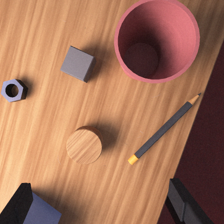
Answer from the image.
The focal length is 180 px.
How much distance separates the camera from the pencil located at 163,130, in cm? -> Approximately 22.2 cm.
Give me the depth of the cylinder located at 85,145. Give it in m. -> About 0.203 m.
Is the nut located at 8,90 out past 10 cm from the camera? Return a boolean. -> true
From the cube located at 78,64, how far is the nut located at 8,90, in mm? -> ~100 mm
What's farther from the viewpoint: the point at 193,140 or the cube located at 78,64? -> The more distant is the point at 193,140.
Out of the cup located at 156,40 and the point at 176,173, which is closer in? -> That's the cup located at 156,40.
